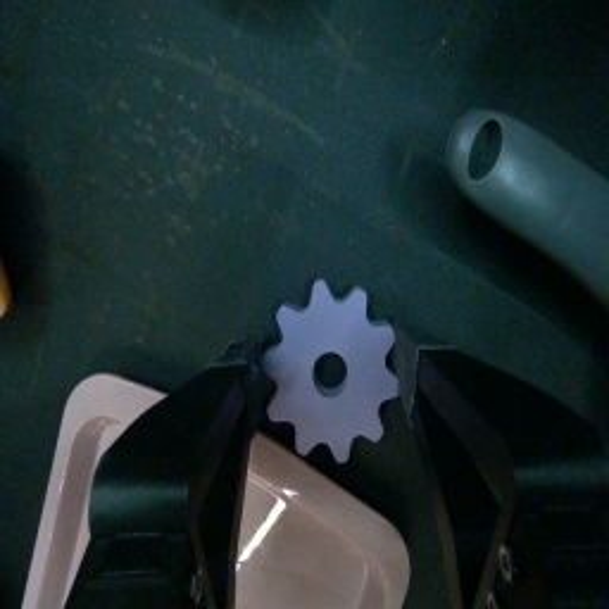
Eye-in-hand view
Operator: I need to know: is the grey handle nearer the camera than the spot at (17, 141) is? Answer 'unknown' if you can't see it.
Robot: Yes.
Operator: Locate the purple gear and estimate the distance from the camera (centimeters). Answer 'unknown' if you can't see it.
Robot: (331, 374), 15 centimeters
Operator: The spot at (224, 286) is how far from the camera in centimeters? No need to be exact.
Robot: 15
